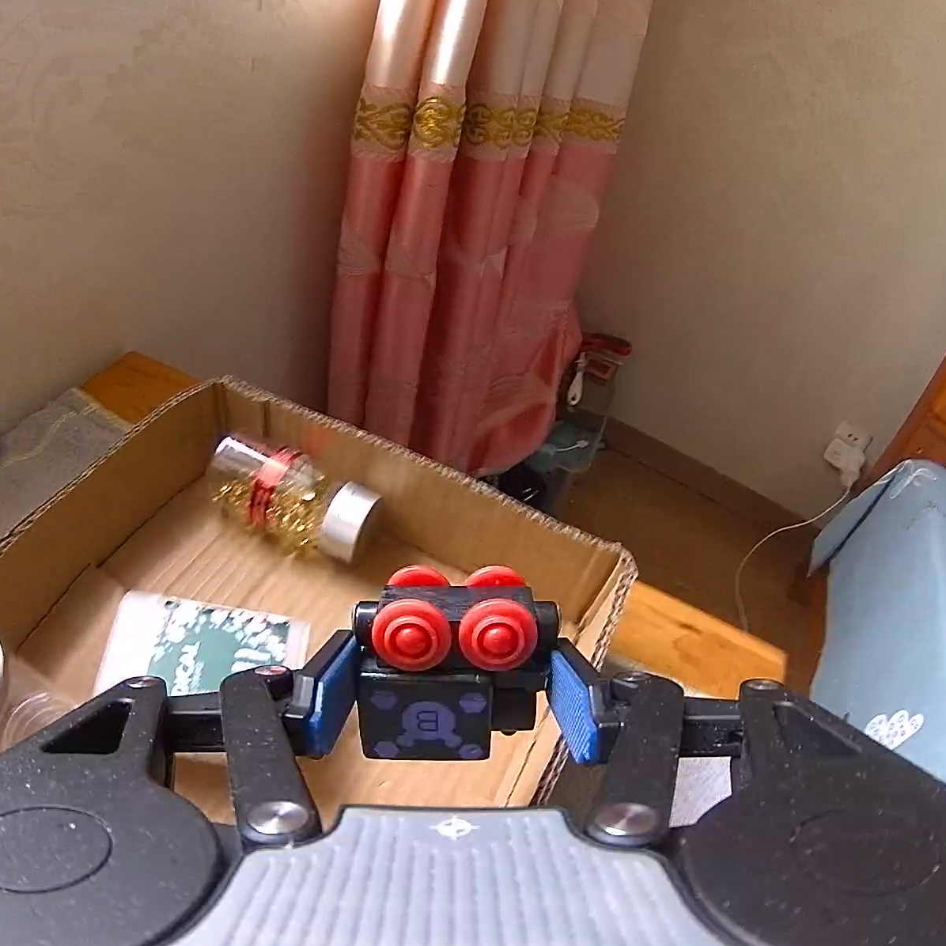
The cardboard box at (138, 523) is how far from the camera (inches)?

It's about 12in away.

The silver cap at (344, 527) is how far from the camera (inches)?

It's about 11in away.

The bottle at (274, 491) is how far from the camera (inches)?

It's about 11in away.

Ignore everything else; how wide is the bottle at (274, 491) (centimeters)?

Somewhere near 5cm.

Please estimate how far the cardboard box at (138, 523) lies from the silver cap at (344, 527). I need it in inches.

roughly 5in

